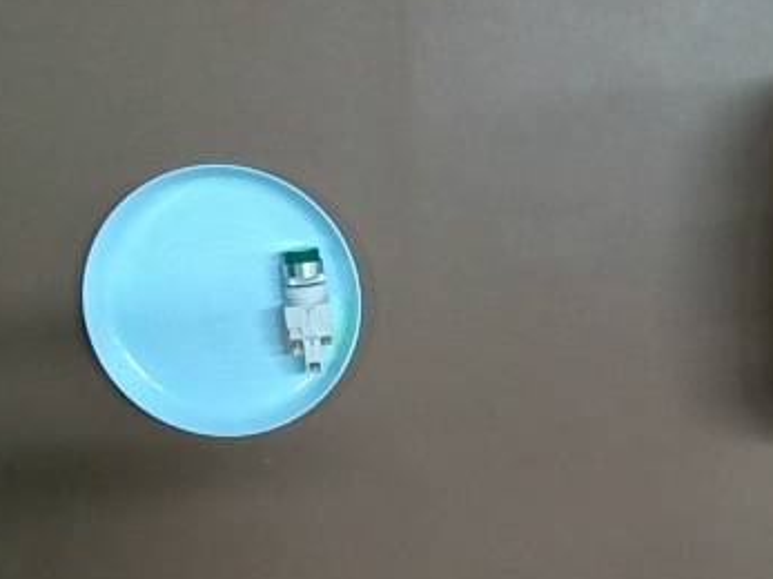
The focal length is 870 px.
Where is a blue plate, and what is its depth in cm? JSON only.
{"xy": [186, 257], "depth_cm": 58.0}
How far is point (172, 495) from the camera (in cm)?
62.5
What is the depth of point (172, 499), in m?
0.63
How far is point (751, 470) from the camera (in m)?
0.63
